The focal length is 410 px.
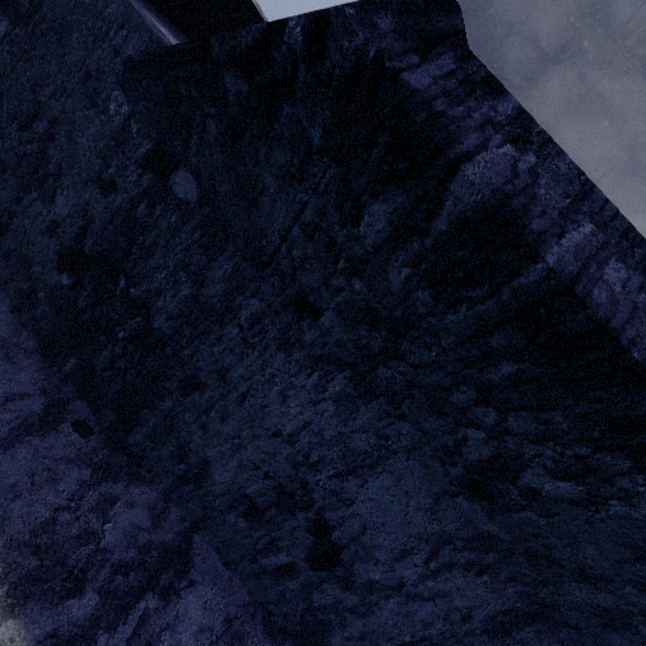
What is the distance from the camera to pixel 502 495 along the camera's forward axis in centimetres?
230

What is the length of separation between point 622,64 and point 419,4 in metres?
15.8

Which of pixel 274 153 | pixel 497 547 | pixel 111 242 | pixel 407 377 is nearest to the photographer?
pixel 274 153

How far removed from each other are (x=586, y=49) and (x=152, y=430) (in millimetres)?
17253

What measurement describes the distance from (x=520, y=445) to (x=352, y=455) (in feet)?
3.67

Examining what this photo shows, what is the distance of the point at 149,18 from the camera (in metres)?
2.96

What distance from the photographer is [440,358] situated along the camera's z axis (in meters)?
2.11

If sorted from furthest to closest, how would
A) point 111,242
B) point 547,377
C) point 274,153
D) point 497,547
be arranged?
1. point 111,242
2. point 497,547
3. point 274,153
4. point 547,377

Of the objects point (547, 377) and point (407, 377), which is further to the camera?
point (407, 377)

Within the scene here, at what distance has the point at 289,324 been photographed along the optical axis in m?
2.74

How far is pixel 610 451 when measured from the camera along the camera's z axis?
174 cm

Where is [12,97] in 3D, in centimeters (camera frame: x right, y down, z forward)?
(-224, -161, 300)

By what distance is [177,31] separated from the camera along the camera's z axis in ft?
12.5

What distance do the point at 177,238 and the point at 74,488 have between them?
1901 millimetres

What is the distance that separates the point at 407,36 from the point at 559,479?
2.06m

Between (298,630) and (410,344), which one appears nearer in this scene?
(410,344)

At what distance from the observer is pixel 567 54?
1409cm

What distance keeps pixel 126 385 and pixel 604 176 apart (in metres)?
16.3

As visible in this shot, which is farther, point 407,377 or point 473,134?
point 407,377

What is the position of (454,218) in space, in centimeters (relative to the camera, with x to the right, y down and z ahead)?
(51, -40, 165)

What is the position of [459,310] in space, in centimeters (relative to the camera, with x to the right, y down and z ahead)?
(61, -5, 187)

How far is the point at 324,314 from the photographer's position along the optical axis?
258cm

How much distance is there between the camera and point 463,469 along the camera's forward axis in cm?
242
